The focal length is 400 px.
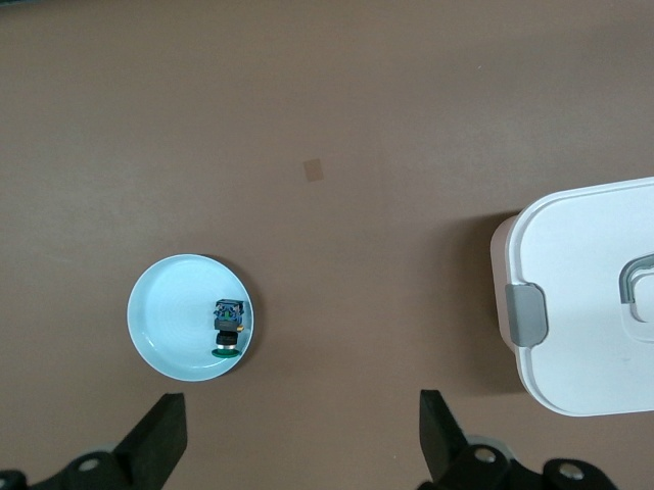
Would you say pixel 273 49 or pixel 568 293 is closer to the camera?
pixel 568 293

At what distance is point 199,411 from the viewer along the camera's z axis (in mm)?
592

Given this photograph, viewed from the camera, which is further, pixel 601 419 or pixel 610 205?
pixel 601 419

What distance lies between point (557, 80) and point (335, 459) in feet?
2.035

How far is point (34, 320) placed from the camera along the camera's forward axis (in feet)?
1.962

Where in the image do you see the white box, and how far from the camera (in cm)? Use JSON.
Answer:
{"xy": [581, 295], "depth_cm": 39.4}

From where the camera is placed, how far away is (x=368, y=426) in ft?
1.896

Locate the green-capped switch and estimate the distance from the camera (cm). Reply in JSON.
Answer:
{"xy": [229, 325], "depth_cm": 54.7}

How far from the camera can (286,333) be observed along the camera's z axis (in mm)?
575

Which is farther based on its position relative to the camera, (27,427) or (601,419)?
(27,427)

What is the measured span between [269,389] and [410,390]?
0.206 meters

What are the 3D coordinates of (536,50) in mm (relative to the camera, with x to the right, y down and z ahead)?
(278, -267, 527)

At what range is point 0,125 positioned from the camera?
57.9cm

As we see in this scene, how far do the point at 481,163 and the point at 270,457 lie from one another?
0.526m

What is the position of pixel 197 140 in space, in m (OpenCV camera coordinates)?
(-0.189, -0.155, 0.563)

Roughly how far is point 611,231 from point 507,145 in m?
0.199

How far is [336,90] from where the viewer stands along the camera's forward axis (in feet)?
1.793

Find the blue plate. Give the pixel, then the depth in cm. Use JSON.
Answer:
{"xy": [158, 327], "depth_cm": 58.4}

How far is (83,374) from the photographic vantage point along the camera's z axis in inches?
23.59

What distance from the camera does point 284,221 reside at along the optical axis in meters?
0.564
